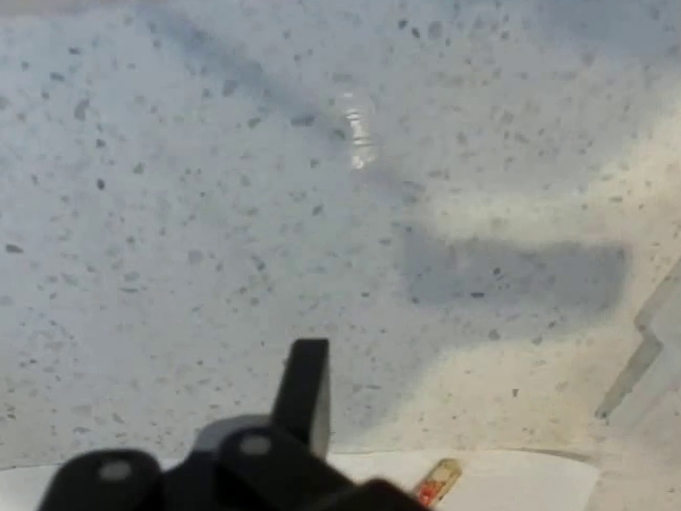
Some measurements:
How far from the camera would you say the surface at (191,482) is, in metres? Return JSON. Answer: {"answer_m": 0.114}
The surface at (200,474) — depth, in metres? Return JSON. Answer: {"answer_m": 0.115}
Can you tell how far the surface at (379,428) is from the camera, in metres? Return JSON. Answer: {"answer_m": 0.271}
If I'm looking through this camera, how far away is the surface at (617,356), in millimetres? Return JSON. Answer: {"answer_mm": 268}
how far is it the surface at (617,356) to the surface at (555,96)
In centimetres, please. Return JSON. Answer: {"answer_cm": 10.3}
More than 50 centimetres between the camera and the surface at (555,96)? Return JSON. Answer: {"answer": false}
